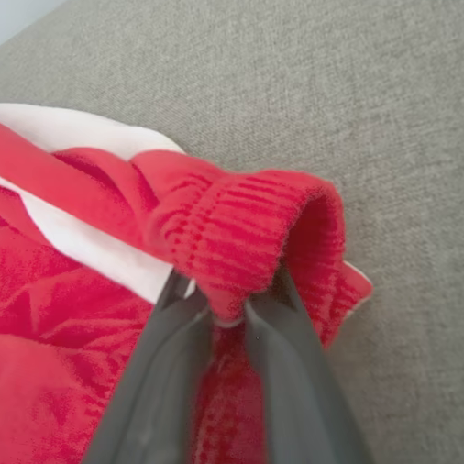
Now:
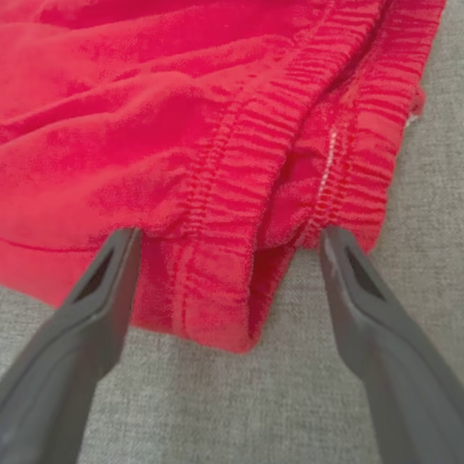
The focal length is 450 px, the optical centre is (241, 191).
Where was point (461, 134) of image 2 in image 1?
[442, 290]
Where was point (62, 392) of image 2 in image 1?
on the gripper
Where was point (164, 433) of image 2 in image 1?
out of view
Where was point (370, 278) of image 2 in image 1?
on the gripper
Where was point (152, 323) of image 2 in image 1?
out of view
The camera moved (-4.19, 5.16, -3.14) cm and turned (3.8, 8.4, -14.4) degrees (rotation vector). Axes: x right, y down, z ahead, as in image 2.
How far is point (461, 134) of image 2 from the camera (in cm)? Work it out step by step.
In image 1: (442, 290)
Lens distortion: small
Corrected for the turn = (442, 290) rotated by (-3.8, -8.4, 14.4) degrees = (338, 354)
Disparity in y = 354 - 134 = 220 px
Pixels from centre = 354 - 191 = 163 px
Depth = (focal length * move down - pixels from centre * move ahead) / disparity = (450 * 5.16 - 163 * (-3.14)) / 220 = (2322 - (-511.82)) / 220 = 2833.82 / 220 = 12.9 cm
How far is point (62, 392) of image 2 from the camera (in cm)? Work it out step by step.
In image 1: it moves with the camera, so can't triangulate
Depth ~ 6.6 cm
